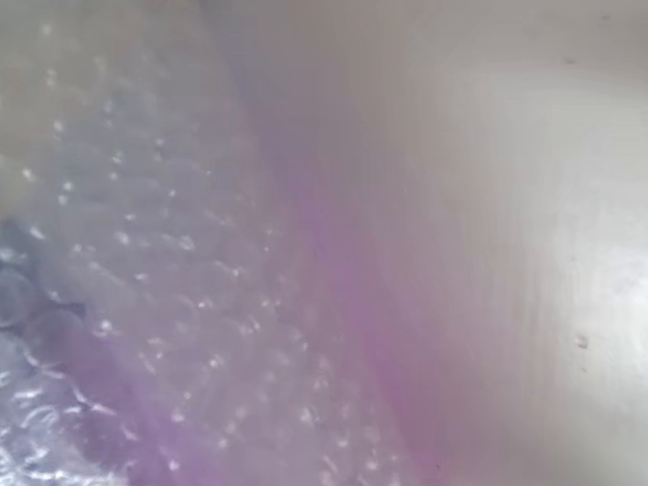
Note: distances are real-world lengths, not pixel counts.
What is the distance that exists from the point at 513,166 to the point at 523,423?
65 millimetres

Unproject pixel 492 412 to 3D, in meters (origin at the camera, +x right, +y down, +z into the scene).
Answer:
(0.046, 0.042, 0.162)

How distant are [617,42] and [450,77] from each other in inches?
1.44

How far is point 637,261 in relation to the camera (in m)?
0.12

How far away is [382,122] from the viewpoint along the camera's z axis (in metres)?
0.15

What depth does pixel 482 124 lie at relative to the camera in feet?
0.44

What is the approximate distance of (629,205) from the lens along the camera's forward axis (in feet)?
0.39

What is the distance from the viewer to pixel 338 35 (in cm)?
14.8

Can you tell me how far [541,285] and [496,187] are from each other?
0.079ft

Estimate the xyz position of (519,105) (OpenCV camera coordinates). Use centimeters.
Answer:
(4.3, -2.8, 12.6)

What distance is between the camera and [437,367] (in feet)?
0.55

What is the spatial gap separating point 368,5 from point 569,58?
0.160 ft

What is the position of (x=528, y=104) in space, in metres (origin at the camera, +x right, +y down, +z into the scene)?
(0.044, -0.028, 0.125)

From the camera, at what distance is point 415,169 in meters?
0.15

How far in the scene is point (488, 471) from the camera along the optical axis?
0.17 metres

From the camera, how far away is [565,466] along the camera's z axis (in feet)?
0.50

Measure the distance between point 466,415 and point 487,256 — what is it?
0.05 metres
